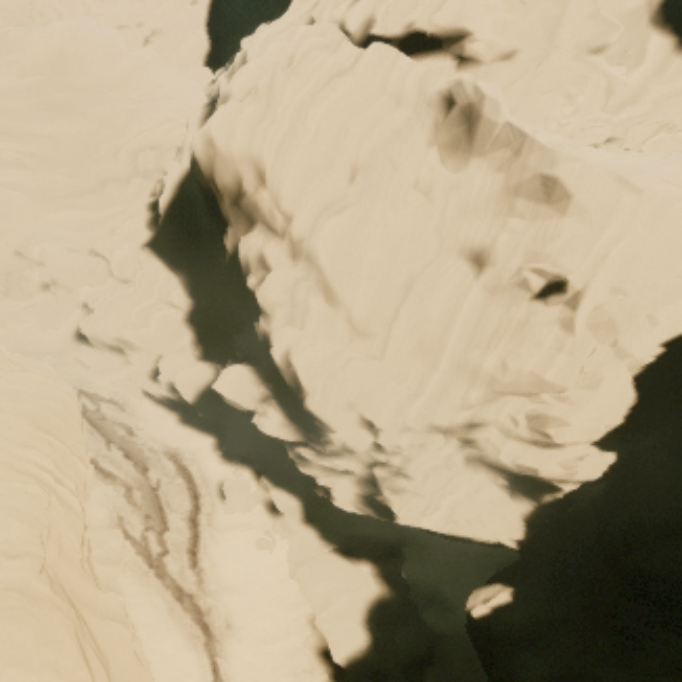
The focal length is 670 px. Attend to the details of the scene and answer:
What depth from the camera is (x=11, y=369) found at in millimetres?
18183

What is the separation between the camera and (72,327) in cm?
3201

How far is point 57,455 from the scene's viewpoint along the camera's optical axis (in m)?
15.9

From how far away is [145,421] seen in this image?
29483mm

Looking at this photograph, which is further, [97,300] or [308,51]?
[97,300]

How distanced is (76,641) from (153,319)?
790 inches

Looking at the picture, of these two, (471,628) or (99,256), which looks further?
(99,256)

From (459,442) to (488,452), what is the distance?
1.08 metres

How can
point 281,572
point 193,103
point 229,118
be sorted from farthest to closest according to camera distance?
point 193,103
point 281,572
point 229,118

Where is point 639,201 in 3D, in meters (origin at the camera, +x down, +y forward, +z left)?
(-3.89, 19.29, -8.19)

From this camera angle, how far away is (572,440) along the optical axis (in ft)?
66.7

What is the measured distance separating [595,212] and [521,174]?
2495mm

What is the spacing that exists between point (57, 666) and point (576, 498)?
15810 mm

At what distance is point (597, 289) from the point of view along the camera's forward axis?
1972cm

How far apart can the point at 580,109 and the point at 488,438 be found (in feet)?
44.0

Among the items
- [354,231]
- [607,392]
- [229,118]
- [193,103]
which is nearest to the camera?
[607,392]

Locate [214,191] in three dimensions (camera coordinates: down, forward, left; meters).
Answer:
(-5.89, 25.85, 5.04)

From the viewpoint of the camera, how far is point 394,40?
2367 cm

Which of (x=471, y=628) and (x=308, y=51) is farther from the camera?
(x=308, y=51)

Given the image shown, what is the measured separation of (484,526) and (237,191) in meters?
14.6

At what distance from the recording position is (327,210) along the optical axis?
22.3 metres

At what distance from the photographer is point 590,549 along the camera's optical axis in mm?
20282

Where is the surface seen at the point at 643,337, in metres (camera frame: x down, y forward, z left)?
(-0.11, 19.92, -8.54)
